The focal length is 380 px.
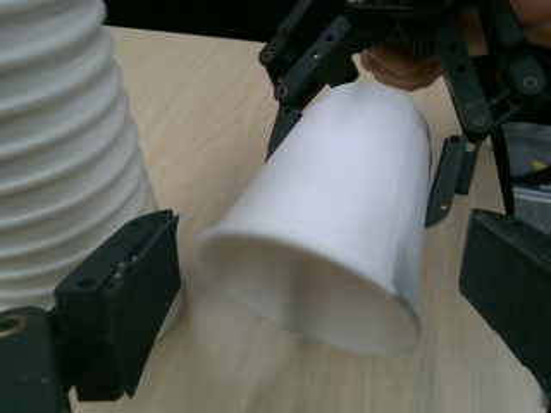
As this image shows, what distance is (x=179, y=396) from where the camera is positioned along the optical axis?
0.614 feet

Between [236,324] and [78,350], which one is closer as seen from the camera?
[78,350]

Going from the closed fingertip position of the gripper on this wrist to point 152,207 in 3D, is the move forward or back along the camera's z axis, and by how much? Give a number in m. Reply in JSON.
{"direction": "forward", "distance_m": 0.065}

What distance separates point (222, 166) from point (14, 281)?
198 millimetres

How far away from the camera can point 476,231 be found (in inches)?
3.07

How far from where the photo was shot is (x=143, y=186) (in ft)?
0.544

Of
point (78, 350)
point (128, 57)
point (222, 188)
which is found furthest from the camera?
point (128, 57)

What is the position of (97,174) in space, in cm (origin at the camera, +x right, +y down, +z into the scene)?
(-6.3, -1.1, 13.3)

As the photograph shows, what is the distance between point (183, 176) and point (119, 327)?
0.816 feet

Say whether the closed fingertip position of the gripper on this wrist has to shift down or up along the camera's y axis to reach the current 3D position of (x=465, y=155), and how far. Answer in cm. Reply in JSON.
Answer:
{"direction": "up", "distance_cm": 2.8}

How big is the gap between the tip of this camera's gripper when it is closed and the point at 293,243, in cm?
1.2

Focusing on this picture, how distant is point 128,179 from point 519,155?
5.279ft

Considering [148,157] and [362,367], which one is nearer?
[362,367]

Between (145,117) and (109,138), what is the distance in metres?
0.262

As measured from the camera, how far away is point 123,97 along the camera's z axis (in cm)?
14.0

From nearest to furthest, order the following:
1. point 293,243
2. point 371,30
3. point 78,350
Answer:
point 78,350 < point 293,243 < point 371,30

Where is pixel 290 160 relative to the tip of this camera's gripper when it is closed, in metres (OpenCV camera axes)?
(-0.007, -0.023, 0.017)

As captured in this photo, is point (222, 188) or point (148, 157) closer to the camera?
point (222, 188)

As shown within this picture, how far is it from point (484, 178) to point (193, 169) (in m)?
0.243

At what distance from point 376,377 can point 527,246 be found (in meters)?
0.153

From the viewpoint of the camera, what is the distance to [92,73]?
118mm

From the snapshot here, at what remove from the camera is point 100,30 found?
123 millimetres

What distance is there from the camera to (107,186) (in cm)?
13.8

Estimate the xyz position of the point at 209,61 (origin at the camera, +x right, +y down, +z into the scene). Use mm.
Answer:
(-82, -181, 467)

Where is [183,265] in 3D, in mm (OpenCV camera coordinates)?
(-60, 39, 244)

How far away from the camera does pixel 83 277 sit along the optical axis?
0.068 m

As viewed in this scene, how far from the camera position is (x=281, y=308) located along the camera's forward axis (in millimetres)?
164
